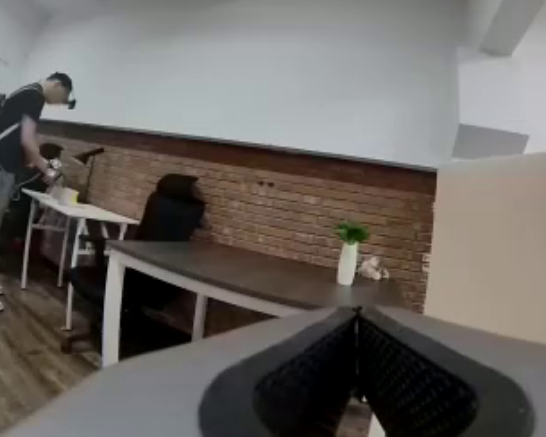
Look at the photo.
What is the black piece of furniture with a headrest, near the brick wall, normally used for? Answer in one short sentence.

It is normally used for sitting at a desk.

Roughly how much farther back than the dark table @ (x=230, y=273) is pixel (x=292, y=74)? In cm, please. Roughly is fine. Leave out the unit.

59

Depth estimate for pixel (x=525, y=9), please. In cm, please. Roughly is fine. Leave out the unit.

66

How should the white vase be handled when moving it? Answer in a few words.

Grip its body gently, keep it upright.

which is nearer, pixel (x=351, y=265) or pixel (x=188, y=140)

pixel (x=351, y=265)

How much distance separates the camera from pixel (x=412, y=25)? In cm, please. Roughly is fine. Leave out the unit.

141

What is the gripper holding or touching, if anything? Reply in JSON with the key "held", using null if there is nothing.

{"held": null}

